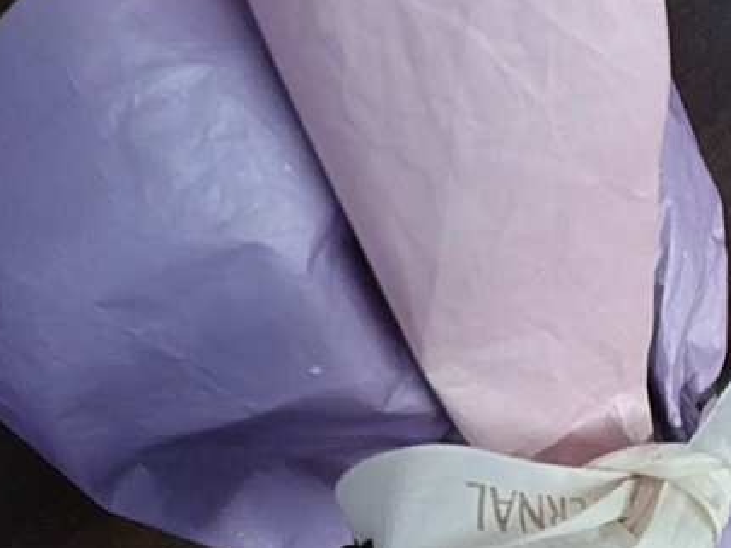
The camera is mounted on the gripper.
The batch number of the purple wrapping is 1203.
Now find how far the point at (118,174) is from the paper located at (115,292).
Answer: Roughly 0.018 metres.
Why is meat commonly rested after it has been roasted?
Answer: Resting allows the meat to retain more of its juices when it is carved.
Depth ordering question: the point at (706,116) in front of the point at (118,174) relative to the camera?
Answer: No.
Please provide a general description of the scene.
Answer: The photo shows a close view of purple and pale pink wrapping gathered together and tied with a cream ribbon that bears printed lettering. The wrapping has visible creases and lies against a dark background.
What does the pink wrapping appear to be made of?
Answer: It appears to be made of thin paper.
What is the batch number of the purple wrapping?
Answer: The batch number of the purple wrapping is 1203.
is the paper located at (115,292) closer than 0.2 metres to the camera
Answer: Yes.
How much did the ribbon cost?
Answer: The photo cannot show that.
